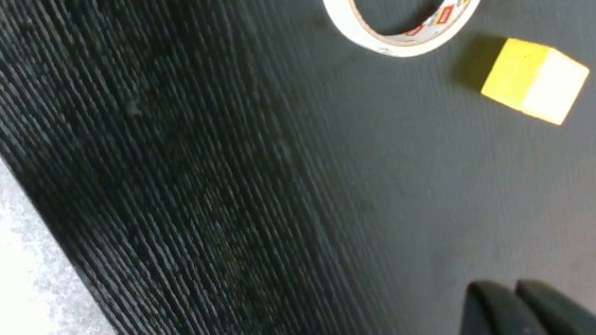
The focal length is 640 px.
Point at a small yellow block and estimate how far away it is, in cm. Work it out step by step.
Location: (533, 78)
Opposite edges: (520, 110), (552, 48)
Size in the image = √((552 − 520)² + (110 − 48)²) = 70 px
Actual size ≈ 4.1 cm
Depth = focal length × actual size ÷ size in the image = 640 × 4.1 ÷ 70 = 37.5 cm
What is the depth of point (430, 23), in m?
0.39
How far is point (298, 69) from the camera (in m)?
0.36
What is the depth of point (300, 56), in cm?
36.1
